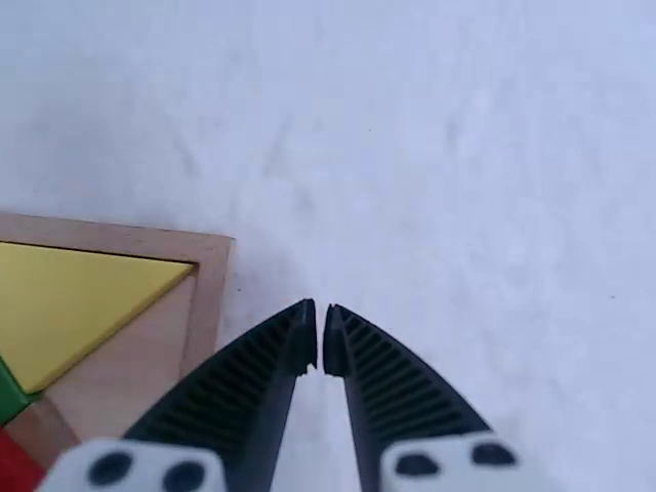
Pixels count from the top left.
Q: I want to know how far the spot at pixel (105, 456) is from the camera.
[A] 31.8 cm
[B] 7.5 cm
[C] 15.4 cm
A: B
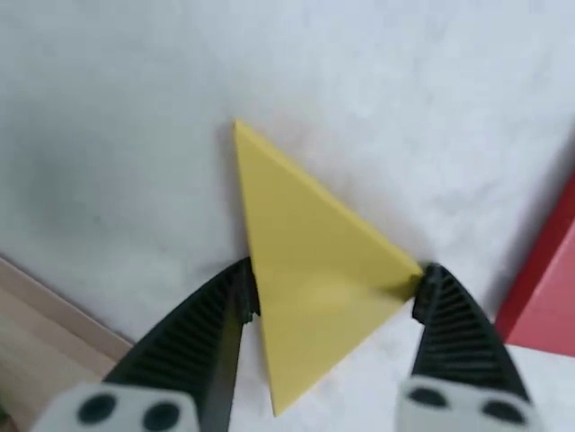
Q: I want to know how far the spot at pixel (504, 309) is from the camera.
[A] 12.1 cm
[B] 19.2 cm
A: A
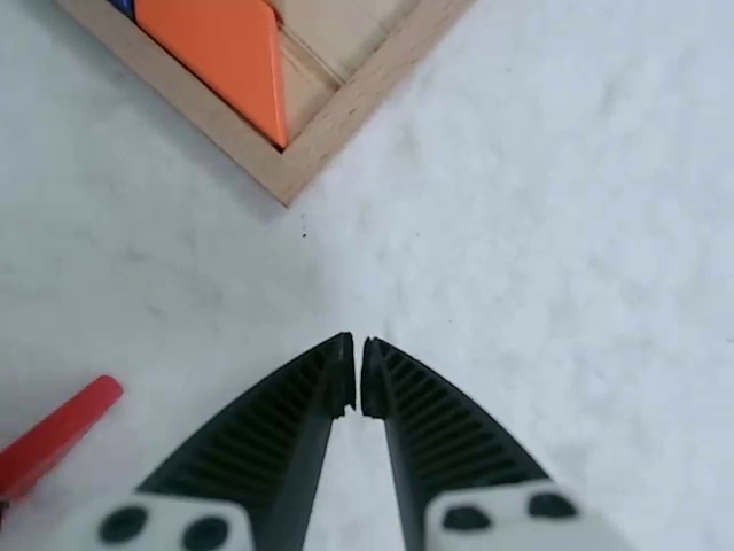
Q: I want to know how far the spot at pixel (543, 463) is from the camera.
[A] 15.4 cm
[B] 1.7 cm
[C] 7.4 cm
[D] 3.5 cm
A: A
